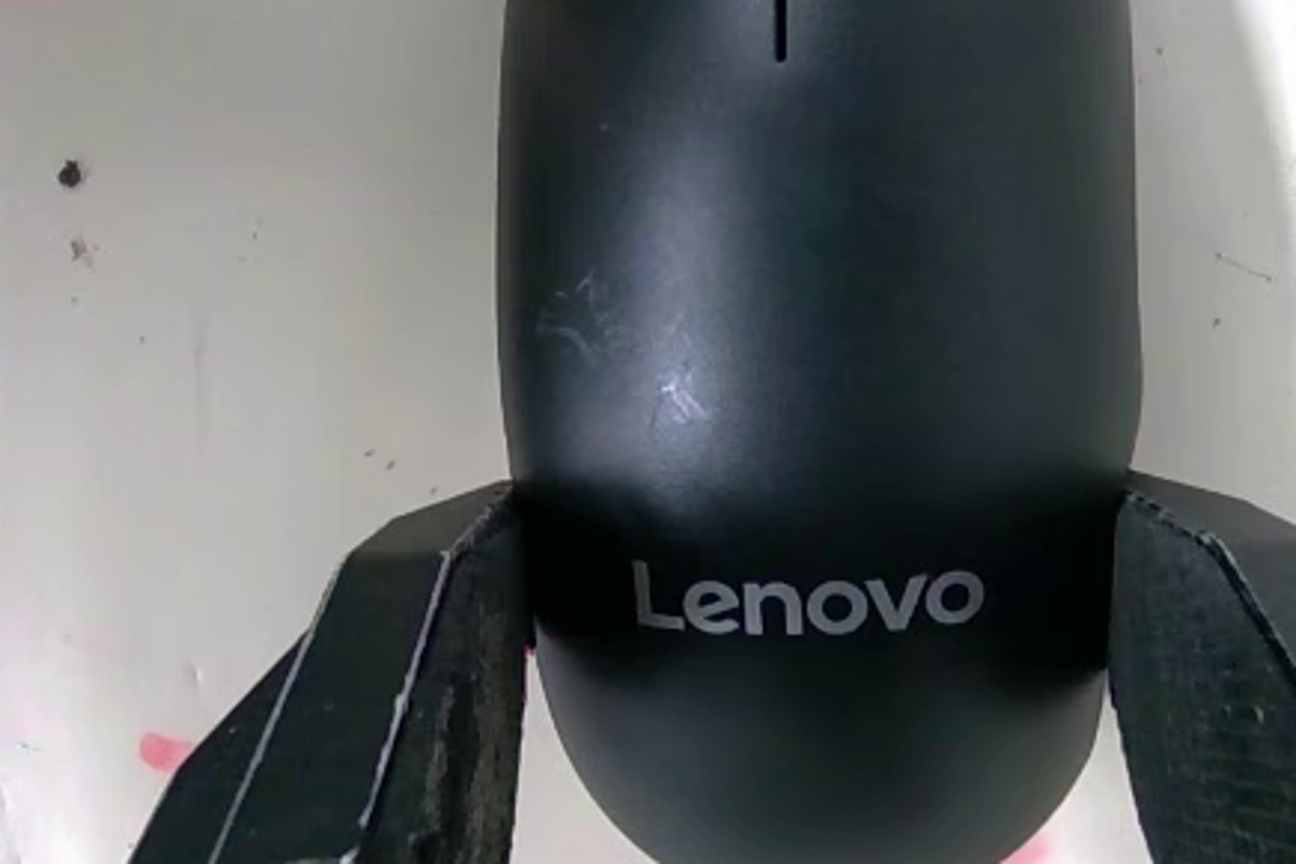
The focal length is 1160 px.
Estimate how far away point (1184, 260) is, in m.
0.117
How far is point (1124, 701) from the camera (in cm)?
9.0
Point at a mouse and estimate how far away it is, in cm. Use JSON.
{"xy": [820, 332], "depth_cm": 8.4}
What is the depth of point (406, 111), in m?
0.130
